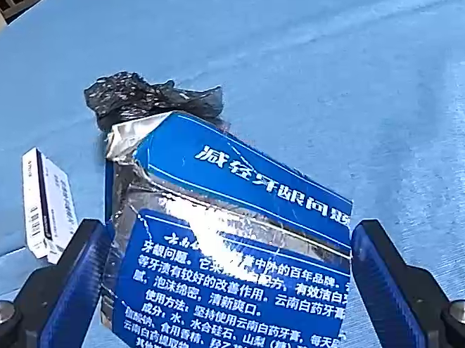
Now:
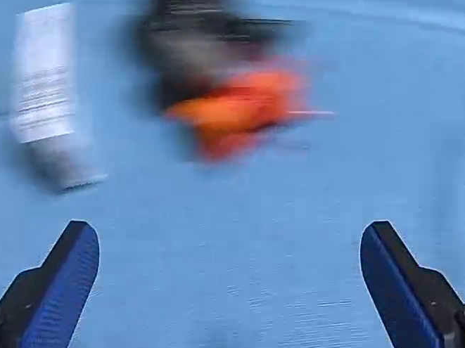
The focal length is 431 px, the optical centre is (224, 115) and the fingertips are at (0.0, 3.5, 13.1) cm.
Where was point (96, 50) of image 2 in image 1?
[85, 166]
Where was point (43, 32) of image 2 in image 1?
[29, 172]
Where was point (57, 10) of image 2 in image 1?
[32, 153]
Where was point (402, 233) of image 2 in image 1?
[387, 229]
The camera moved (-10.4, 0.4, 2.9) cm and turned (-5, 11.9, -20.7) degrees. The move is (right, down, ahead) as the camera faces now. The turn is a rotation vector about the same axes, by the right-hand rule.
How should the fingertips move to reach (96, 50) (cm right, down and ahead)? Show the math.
Match in image 1: (85, 166)
Lens distortion: small
Without the rotation = (85, 166) rotated by (5, -11.9, 20.7) degrees = (-24, 58)
Shift in x = -24 − 96 = -120 px
Pixels from centre = -24 − 224 = -248 px
Depth = (focal length × move right − pixels from centre × move ahead) / shift = (431 × (-10.4) − (-248) × 2.9) / (-120) = (-4482.4 − (-719.2)) / (-120) = -3763.2 / (-120) = 31.4 cm
Right of the camera ≈ -9.7 cm
Down from the camera ≈ -4.9 cm
Offset = (right, down, depth) − fingertips = (-9.7, -4.9, 31.4) − (0.0, 3.5, 13.1) = (-9.7, -8.4, 18.3) cm
If I closed now, would that point be between the fingertips? no
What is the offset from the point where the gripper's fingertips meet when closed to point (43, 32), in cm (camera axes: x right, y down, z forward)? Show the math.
Match in image 1: (29, 172)
Lens distortion: large, but it mostly cancels out here
Without the rotation = (29, 172) rotated by (5, -11.9, 20.7) degrees = (-92, 40)
Shift in x = -92 − 43 = -135 px
Pixels from centre = -92 − 224 = -316 px
Depth = (focal length × move right − pixels from centre × move ahead) / shift = (431 × (-10.4) − (-316) × 2.9) / (-135) = (-4482.4 − (-916.4)) / (-135) = -3566 / (-135) = 26.4 cm
Right of the camera ≈ -12.0 cm
Down from the camera ≈ -5.5 cm
Offset = (right, down, depth) − fingertips = (-12.0, -5.5, 26.4) − (0.0, 3.5, 13.1) = (-12.0, -9.0, 13.3) cm
If I closed now, would that point be between the fingertips? no
